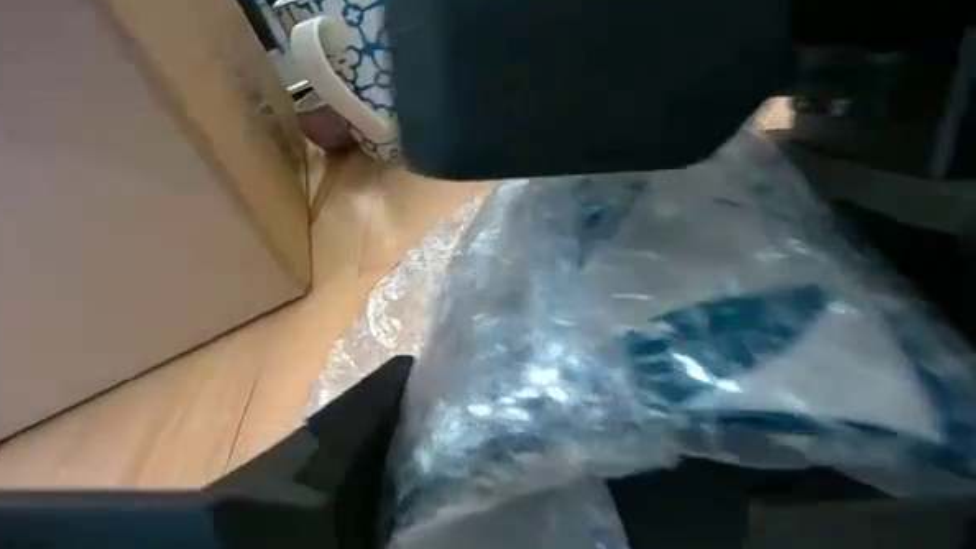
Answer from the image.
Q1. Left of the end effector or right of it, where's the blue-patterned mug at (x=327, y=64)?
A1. left

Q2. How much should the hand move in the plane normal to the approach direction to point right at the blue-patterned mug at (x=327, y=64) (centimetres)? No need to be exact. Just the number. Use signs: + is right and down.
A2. (-8, -7)

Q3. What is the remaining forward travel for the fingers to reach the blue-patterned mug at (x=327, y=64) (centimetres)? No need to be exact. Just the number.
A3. 20

